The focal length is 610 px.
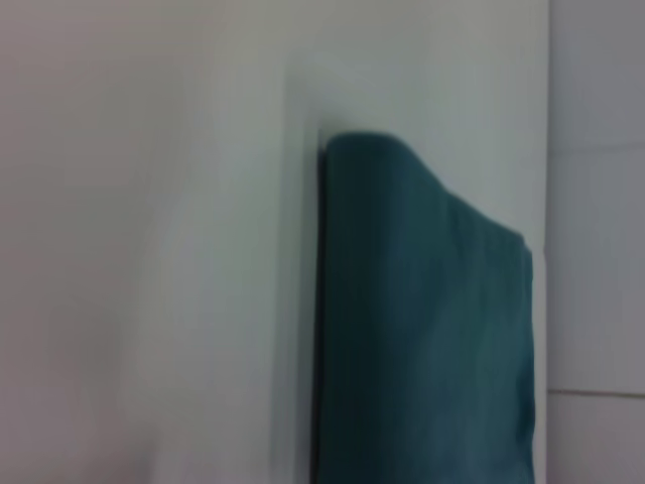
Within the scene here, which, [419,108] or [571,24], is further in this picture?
[571,24]

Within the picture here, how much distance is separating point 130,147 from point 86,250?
0.108 ft

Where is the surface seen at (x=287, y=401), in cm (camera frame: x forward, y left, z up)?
(24.0, 1.1, -6.1)

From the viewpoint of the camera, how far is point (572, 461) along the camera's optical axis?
2.749 ft

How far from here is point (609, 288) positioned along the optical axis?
0.893 m

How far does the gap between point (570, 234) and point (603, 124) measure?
191mm

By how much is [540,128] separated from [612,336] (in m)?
0.324

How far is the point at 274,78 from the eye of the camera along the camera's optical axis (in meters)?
0.245

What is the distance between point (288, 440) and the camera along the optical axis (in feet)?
0.786

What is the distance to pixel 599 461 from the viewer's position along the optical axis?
823 mm

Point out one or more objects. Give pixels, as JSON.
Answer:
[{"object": "shirt", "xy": [423, 334]}]

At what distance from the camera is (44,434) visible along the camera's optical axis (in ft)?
0.479

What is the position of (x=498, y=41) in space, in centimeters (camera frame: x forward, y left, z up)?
(68.0, -20.0, 22.5)

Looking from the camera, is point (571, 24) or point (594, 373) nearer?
point (594, 373)

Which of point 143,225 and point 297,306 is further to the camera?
point 297,306

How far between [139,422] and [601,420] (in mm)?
818

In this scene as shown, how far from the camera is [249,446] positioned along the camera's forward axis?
21.6 cm

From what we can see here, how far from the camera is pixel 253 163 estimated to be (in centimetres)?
22.8
